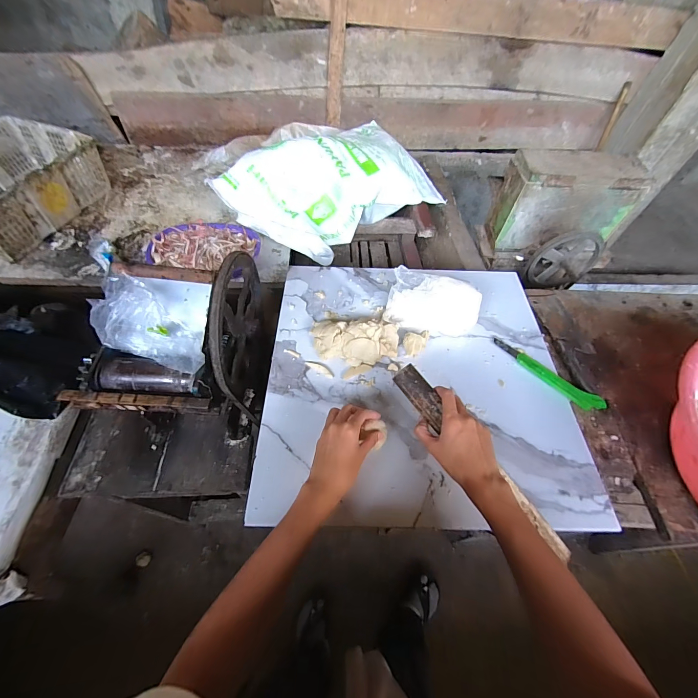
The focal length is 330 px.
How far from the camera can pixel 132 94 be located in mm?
1236

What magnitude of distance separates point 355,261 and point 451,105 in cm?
80.6

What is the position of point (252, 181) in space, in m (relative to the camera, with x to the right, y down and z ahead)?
(-0.296, -0.511, 0.996)

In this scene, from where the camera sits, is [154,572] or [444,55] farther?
[444,55]

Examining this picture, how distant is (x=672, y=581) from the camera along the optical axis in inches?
44.58

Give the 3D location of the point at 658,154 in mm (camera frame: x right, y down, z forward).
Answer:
(1315, -828, 1390)

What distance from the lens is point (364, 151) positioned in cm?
101.4

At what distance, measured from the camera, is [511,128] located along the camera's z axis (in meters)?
1.49

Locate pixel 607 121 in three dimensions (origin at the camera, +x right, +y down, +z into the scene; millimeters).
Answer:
(1174, -1032, 1483)

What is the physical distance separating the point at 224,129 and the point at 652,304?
1.55 m

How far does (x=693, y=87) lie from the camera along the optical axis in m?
1.22

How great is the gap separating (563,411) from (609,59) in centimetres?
164.6

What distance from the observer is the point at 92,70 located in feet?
3.83

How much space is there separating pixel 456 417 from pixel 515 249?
842mm

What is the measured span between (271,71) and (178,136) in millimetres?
459

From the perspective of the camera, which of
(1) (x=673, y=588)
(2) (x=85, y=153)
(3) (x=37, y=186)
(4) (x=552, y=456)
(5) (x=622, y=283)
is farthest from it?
(5) (x=622, y=283)

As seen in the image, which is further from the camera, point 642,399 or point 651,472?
point 642,399

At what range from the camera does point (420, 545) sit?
1.08 m

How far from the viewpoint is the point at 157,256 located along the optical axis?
901 millimetres

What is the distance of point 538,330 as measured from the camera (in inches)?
24.21

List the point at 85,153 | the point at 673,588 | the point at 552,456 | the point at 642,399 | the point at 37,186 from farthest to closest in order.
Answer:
1. the point at 673,588
2. the point at 85,153
3. the point at 37,186
4. the point at 642,399
5. the point at 552,456

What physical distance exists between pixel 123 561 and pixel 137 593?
0.354ft

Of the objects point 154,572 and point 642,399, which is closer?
point 642,399
